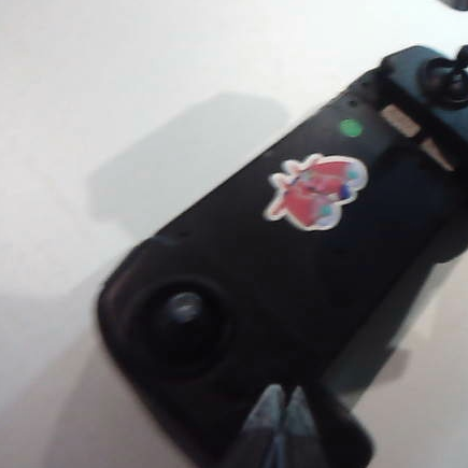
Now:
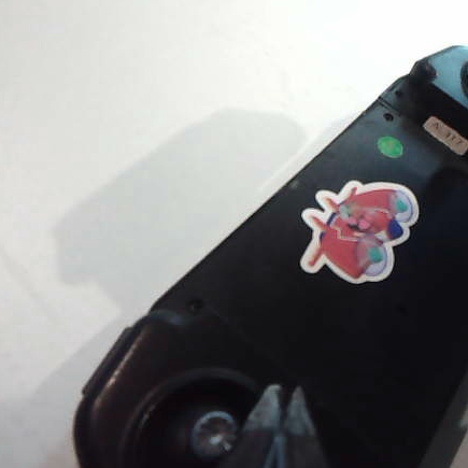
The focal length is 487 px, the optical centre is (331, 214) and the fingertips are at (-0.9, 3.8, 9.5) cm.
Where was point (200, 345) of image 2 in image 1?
[185, 261]
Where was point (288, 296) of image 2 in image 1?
[254, 235]
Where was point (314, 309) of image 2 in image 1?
[272, 246]
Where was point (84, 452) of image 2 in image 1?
[102, 316]
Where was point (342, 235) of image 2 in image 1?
[301, 194]
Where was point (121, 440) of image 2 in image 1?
[129, 310]
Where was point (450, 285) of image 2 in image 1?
[383, 237]
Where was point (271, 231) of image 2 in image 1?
[246, 188]
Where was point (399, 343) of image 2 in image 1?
[335, 275]
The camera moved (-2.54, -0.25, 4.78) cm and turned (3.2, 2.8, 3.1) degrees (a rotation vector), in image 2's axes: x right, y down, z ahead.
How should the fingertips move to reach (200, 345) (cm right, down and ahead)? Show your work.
Same point in image 1: (185, 261)
Lens distortion: small
Without the rotation = (185, 261) rotated by (-3.2, -2.8, -3.1) degrees = (161, 298)
Disparity in y = 298 - 345 = -47 px
Pixels from centre = 298 - 214 = 84 px
Depth = (focal length * move down - pixels from centre * move ahead) / disparity = (487 * (-0.25) - 84 * 4.78) / (-47) = (-121.75 - 401.52) / (-47) = -523.27 / (-47) = 11.1 cm
Right of the camera = (x - centre x) * depth / focal length = (200 - 331) * 11.1 / 487 = -3.0 cm
Down from the camera = (y - centre y) * depth / focal length = (345 - 214) * 11.1 / 487 = 3.0 cm
From the fingertips = (right, down, depth) - fingertips = (-3.0, 3.0, 11.1) - (-0.9, 3.8, 9.5) = (-2.1, -0.8, 1.6) cm
Between the fingers? no
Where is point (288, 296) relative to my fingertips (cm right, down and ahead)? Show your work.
Same point in image 1: (254, 235)
Lens distortion: small
Without the rotation = (254, 235) rotated by (-3.2, -2.8, -3.1) degrees = (231, 267)
Disparity in x = 231 - 288 = -57 px
Pixels from centre = 231 - 331 = -100 px
Depth = (focal length * move right - pixels from centre * move ahead) / disparity = (487 * (-2.54) - (-100) * 4.78) / (-57) = (-1236.98 - (-478)) / (-57) = -758.98 / (-57) = 13.3 cm
Right of the camera = (x - centre x) * depth / focal length = (288 - 331) * 13.3 / 487 = -1.2 cm
Down from the camera = (y - centre y) * depth / focal length = (296 - 214) * 13.3 / 487 = 2.2 cm
From the fingertips = (right, down, depth) - fingertips = (-1.2, 2.2, 13.3) - (-0.9, 3.8, 9.5) = (-0.3, -1.6, 3.8) cm
Between the fingers? no
